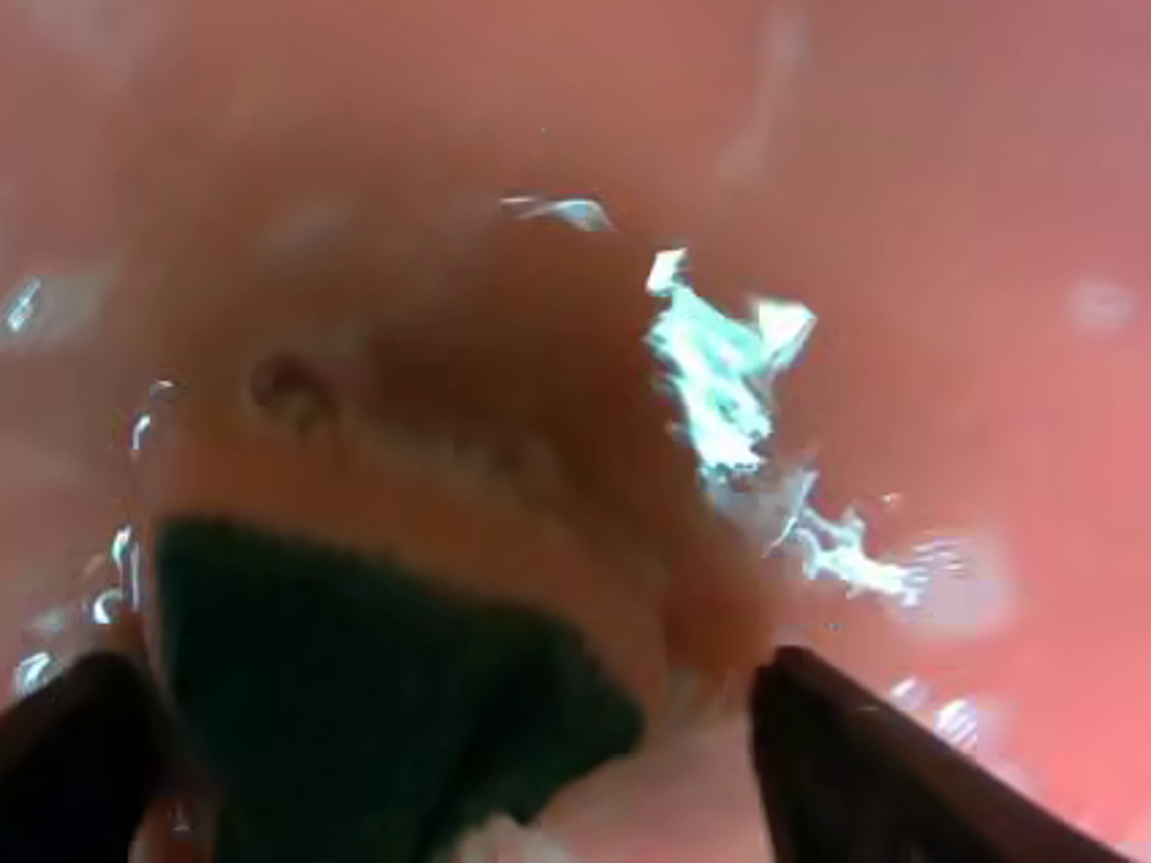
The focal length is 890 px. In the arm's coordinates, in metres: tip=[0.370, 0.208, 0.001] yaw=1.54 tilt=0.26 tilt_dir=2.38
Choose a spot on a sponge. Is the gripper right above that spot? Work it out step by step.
Sponge: pixel (387, 703)
Spot straight below the gripper: (449, 689)
Offset right in the picture ≈ -0.007 m
Offset up in the picture ≈ 0.007 m
Picture right, in the arm's axes = (cos(yaw), sin(yaw)) = (cos(1.54), sin(1.54)) = (0.031, 1.000)
Picture up, in the arm's axes = (-sin(yaw), cos(yaw)) = (-1.000, 0.031)
Move = offset right × picture right + offset up × picture up = -0.007 × (0.031, 1.000) + 0.007 × (-1.000, 0.031) = (-0.007, -0.007) m
New position = tip + move = (0.370, 0.208) + (-0.007, -0.007) = (0.363, 0.201) m
Length of the move = √((-0.007)² + (-0.007)²) = 0.010 m
Lined up (within 0.02 m)? 0.010 < 0.02, so yes
